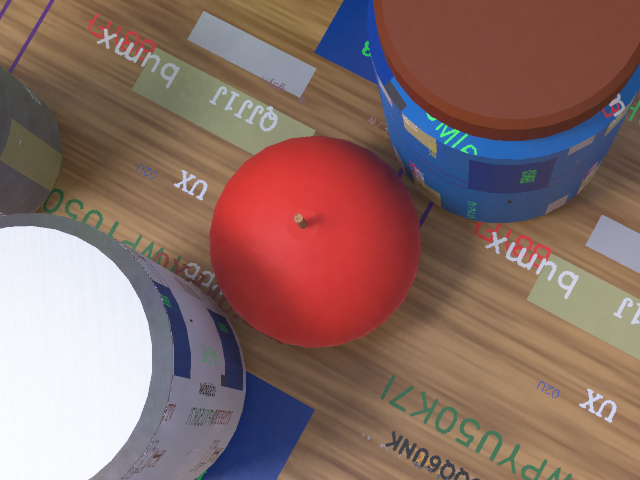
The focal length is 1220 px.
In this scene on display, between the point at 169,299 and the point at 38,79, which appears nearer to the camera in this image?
the point at 169,299

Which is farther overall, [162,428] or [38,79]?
[38,79]

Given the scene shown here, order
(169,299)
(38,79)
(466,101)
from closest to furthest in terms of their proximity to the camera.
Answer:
(466,101), (169,299), (38,79)

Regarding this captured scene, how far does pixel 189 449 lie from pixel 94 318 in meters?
0.062

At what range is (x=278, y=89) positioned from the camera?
1.341 feet

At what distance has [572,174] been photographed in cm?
33.8

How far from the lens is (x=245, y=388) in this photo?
38.8 centimetres

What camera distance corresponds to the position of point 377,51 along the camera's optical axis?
305 mm

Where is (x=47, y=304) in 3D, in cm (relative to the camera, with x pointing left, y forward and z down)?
(6.5, 29.2, 1.5)

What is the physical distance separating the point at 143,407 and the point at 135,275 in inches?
1.25

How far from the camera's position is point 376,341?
0.391 m

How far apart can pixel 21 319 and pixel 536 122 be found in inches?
5.13

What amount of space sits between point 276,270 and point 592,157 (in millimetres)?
92

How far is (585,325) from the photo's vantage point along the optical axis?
0.385m

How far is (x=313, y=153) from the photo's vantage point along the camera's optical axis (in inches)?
13.79

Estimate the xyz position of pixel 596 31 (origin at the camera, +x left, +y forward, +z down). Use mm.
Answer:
(-64, 281, -48)

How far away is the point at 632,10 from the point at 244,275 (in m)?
0.131

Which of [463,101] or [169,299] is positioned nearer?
[463,101]

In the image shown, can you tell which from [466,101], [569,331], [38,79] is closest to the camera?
[466,101]

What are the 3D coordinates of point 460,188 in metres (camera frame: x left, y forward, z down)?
(-0.040, 0.346, -0.015)

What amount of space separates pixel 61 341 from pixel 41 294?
0.013m

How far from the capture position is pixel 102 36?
41.9 cm

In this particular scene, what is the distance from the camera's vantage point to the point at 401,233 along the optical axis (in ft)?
1.145
